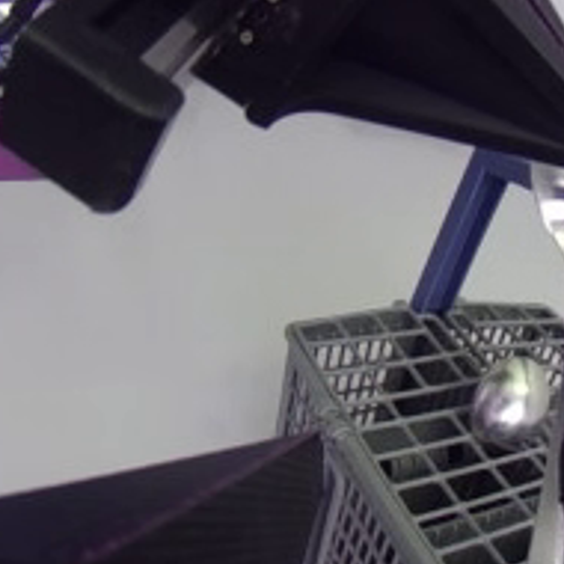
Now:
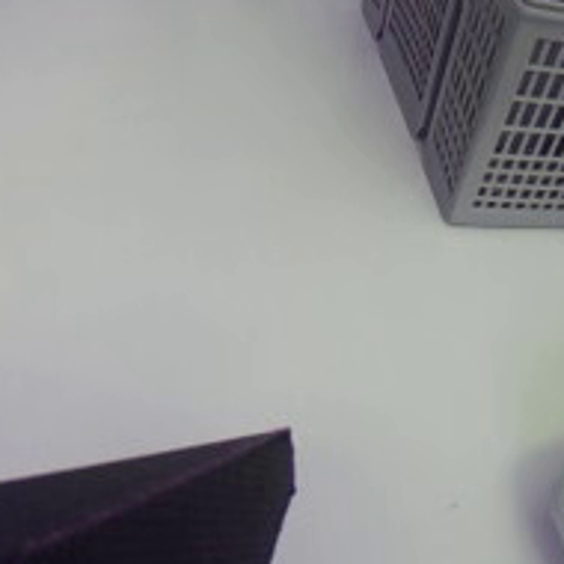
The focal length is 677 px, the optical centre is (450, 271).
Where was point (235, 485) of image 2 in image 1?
on the gripper
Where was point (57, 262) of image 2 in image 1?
out of view
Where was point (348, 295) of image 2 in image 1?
out of view
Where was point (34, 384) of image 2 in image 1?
out of view
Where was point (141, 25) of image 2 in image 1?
hidden
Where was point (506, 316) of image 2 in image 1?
out of view
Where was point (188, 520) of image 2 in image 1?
on the gripper
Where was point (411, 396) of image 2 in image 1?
out of view
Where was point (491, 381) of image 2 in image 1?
out of view
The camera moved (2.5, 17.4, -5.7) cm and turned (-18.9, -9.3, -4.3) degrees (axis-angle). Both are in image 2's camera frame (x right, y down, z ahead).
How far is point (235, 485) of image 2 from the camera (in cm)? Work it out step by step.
In image 1: it moves with the camera, so can't triangulate
Depth ≈ 8.9 cm
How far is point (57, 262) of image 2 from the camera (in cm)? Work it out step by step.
In image 1: out of view, so can't triangulate
Depth ≈ 24.9 cm
